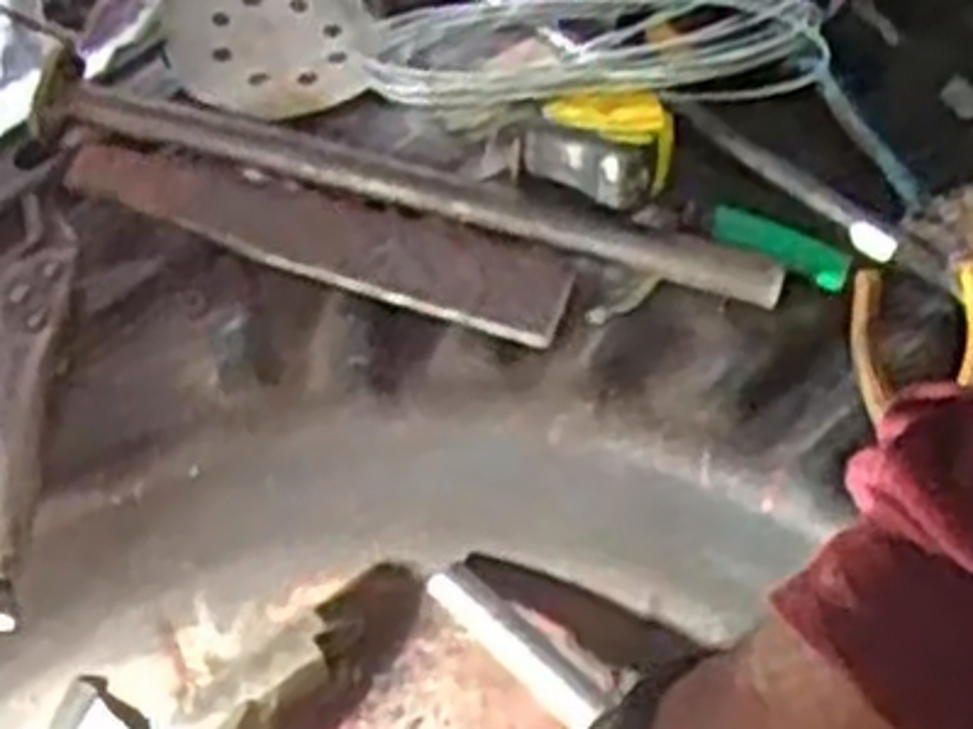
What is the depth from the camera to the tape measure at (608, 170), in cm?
79.9
